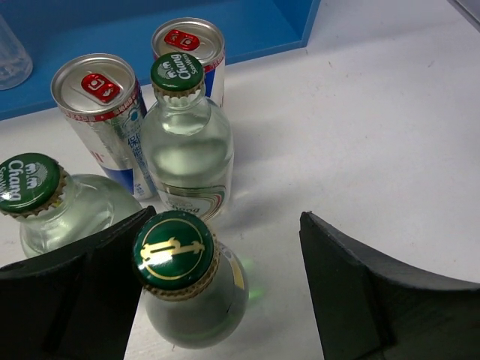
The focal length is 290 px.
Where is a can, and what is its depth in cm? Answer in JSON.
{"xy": [95, 88], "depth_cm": 18.3}
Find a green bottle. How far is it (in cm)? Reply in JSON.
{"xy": [192, 277], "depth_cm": 8.7}
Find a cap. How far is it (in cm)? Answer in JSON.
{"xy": [32, 178], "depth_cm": 11.6}
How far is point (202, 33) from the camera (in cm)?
21.2
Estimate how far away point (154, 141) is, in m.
0.182
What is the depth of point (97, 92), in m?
0.181
